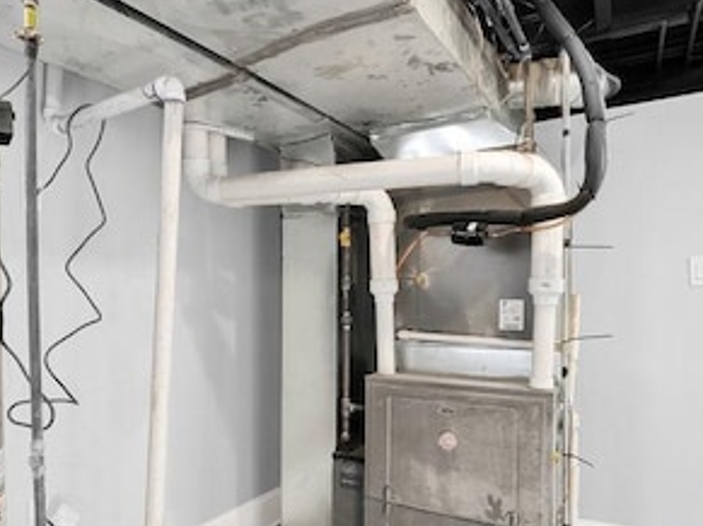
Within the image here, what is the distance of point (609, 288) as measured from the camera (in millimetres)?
2810

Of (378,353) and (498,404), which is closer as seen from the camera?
(498,404)

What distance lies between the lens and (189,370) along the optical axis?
2462 millimetres

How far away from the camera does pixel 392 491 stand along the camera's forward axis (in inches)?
85.1

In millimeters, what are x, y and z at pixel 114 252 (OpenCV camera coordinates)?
(-972, -36, 2076)

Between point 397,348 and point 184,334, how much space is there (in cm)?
99

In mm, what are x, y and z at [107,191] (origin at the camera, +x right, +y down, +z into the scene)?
(-982, -274, 2052)

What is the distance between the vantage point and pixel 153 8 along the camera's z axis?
1432 millimetres

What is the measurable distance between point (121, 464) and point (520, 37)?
7.37 feet

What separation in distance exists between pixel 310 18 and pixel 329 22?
0.07 meters

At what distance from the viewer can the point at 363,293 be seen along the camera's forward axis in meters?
2.58

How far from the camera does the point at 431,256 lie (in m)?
2.51

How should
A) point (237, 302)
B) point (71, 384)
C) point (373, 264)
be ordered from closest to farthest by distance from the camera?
point (71, 384)
point (373, 264)
point (237, 302)

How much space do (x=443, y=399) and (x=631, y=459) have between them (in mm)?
1175

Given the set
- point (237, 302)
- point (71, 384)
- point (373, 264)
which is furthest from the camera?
point (237, 302)

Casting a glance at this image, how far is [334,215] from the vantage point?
2579 millimetres

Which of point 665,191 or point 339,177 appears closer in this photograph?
point 339,177

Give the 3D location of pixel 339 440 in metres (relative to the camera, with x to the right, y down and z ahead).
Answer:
(-0.08, 0.83, 2.46)

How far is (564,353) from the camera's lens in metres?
2.28

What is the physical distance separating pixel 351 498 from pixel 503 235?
1.31 m

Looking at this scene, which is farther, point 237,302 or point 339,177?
point 237,302

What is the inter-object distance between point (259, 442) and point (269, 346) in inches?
21.2

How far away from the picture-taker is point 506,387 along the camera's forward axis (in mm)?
2127
